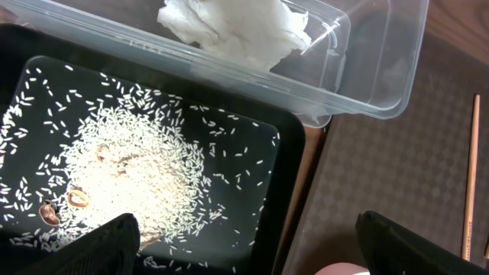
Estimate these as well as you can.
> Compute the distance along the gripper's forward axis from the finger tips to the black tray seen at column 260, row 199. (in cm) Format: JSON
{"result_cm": 13.7}
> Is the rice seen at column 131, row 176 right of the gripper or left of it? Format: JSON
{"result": "left"}
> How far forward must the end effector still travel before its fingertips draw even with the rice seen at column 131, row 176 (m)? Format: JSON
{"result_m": 0.124}
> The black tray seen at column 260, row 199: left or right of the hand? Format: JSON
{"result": "right"}
